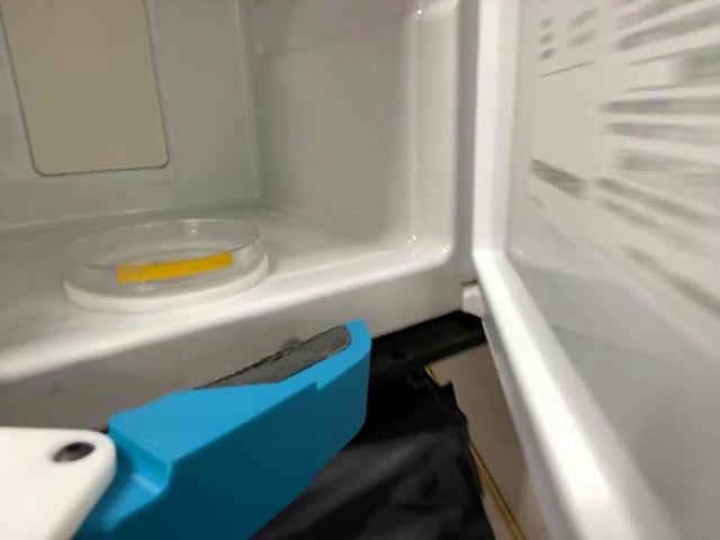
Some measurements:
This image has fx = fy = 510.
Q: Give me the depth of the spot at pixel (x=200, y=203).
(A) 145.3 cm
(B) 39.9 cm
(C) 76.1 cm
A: B
